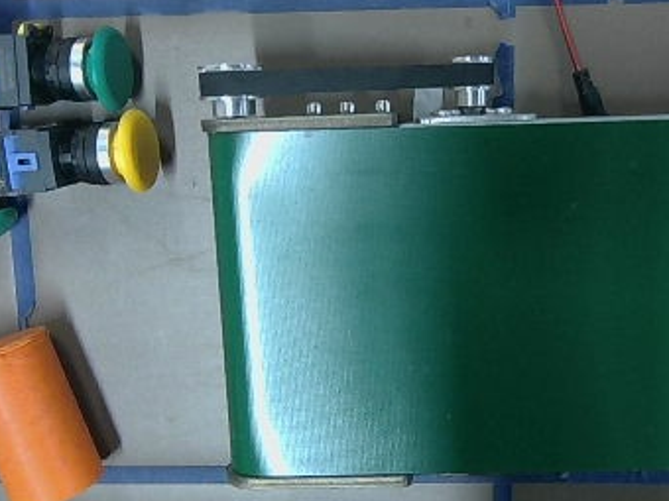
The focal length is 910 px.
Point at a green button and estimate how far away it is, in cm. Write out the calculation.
Position in the image: (107, 59)
Endpoints: (111, 28), (111, 111)
Span in pixels = 111 - 28 = 83 px
Actual span: about 3.7 cm
Depth = focal length * actual span / span in pixels = 910 * 3.7 / 83 = 40.6 cm
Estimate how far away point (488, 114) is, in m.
0.370
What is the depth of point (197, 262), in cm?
45.6
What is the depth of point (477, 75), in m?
0.392
